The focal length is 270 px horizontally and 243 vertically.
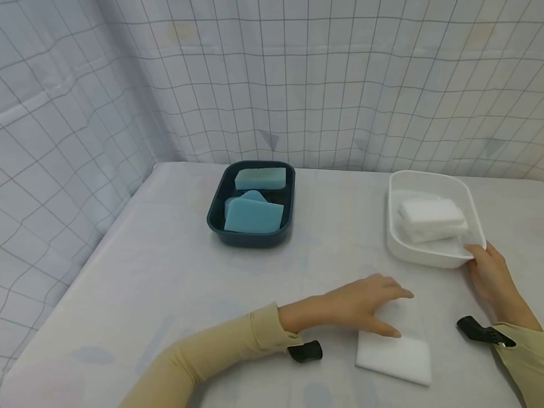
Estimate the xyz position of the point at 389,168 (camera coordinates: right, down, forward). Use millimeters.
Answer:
(326, -110, 733)

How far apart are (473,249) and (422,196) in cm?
18.1

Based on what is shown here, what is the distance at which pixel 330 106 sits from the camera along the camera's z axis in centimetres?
64.1

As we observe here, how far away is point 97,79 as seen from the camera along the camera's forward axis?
534 millimetres

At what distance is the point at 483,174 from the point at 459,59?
37.8 centimetres

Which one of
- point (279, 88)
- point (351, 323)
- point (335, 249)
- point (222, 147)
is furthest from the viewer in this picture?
point (222, 147)

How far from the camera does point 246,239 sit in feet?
1.811

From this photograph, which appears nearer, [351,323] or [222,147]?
[351,323]

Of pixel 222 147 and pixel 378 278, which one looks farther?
pixel 222 147

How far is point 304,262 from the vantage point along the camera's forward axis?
50.9 cm

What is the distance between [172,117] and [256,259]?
1.444ft

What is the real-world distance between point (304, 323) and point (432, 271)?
0.960ft

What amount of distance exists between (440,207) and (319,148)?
1.140ft

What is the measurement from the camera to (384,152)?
0.702 m

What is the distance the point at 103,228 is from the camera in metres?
0.599

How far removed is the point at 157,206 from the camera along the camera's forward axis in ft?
2.102

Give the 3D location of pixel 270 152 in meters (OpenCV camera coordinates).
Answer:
(-0.004, -0.157, 0.748)

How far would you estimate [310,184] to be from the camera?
689 millimetres

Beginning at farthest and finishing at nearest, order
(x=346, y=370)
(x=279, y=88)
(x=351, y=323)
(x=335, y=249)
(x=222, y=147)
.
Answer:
(x=222, y=147) > (x=279, y=88) > (x=335, y=249) > (x=346, y=370) > (x=351, y=323)

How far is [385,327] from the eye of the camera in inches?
14.21

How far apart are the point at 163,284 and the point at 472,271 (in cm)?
55.1

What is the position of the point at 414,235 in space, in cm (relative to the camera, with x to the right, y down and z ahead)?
(28.6, 7.0, 52.5)
